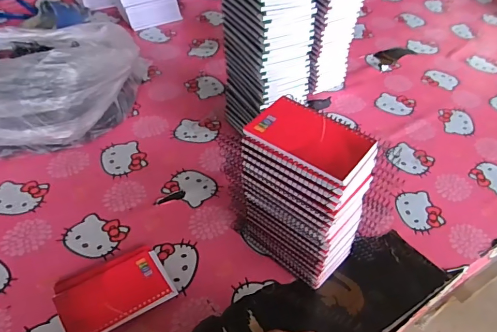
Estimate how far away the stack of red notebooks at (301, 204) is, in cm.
52.6
